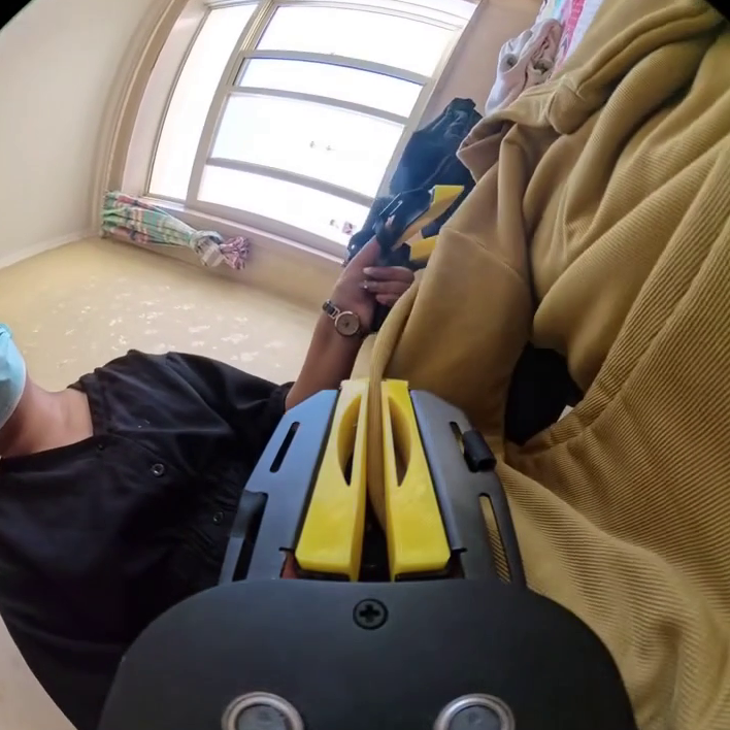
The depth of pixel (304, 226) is 1.60 m.
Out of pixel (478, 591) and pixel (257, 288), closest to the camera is pixel (478, 591).
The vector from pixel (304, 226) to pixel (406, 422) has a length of 1.76 m.
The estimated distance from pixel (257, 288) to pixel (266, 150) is 0.87 m.
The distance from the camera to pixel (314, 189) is 1.49 m.
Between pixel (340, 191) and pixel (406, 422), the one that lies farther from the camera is pixel (340, 191).
